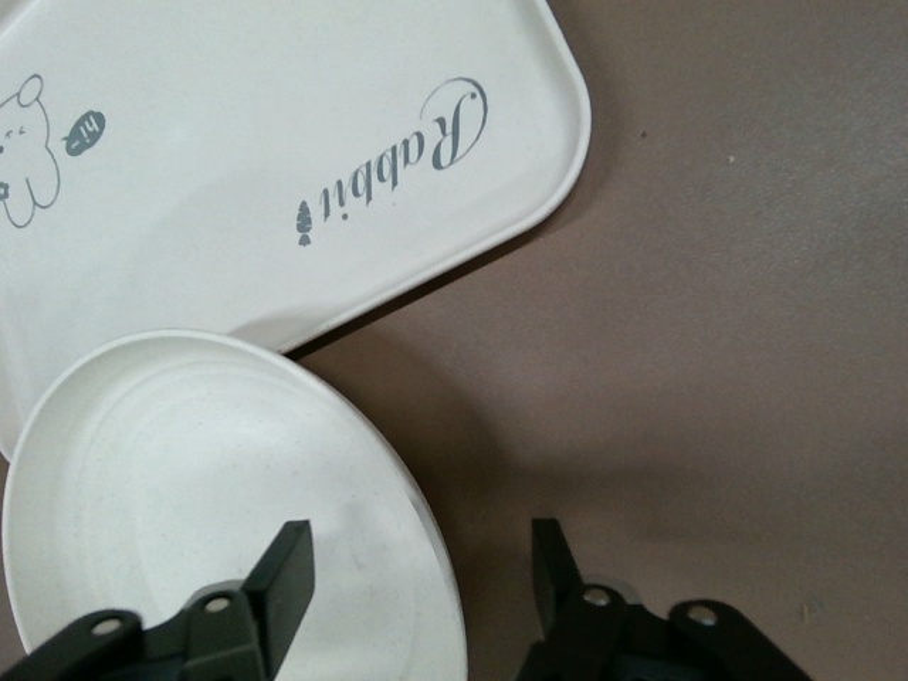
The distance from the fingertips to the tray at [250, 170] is 15 cm.
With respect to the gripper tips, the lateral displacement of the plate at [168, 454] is 10 cm left.
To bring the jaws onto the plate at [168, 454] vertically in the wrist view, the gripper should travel 1 cm up.
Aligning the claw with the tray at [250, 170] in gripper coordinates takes 7 cm left and 12 cm up.
